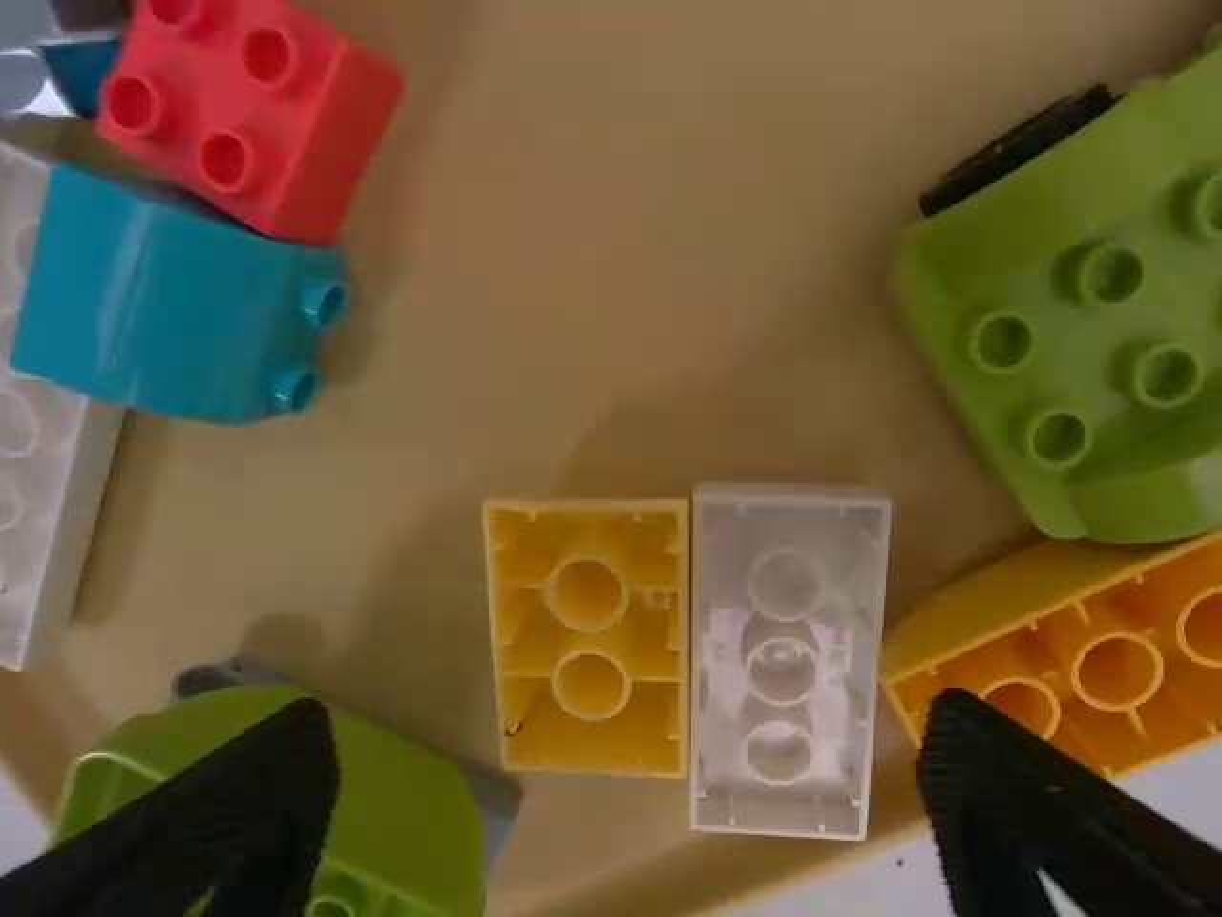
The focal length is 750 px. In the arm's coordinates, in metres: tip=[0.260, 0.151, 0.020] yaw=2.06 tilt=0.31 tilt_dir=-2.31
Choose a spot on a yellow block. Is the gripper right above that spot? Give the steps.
Yellow block: at (537, 660)
Where the gripper would land: (650, 640)
Gap right in the picture ≈ -0.019 m
Gap up in the picture ≈ -0.004 m
Picture right, in the arm's axes = (cos(yaw), sin(yaw)) = (cos(2.06), sin(2.06)) = (-0.470, 0.883)
Picture up, in the arm's axes = (-sin(yaw), cos(yaw)) = (-0.883, -0.470)
Move = gap right × picture right + gap up × picture up = -0.019 × (-0.470, 0.883) + (-0.004) × (-0.883, -0.470) = (0.012, -0.015) m
New position = tip + move = (0.260, 0.151) + (0.012, -0.015) = (0.272, 0.136) m
Distance to move = √(0.012² + (-0.015)²) = 0.019 m
Lined up (within 0.02 m)? 0.019 < 0.02, so yes
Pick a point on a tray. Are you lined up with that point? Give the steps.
Tray: at (650, 230)
Where the gripper would land: (650, 640)
Gap right in the picture ≈ -0.001 m
Gap up in the picture ≈ 0.068 m
Picture right, in the arm's axes = (cos(yaw), sin(yaw)) = (cos(2.06), sin(2.06)) = (-0.470, 0.883)
Picture up, in the arm's axes = (-sin(yaw), cos(yaw)) = (-0.883, -0.470)
Move = gap right × picture right + gap up × picture up = -0.001 × (-0.470, 0.883) + 0.068 × (-0.883, -0.470) = (-0.060, -0.033) m
New position = tip + move = (0.260, 0.151) + (-0.060, -0.033) = (0.200, 0.118) m
Distance to move = √((-0.060)² + (-0.033)²) = 0.068 m
Lined up (within 0.02 m)? 0.068 ≥ 0.02, so no
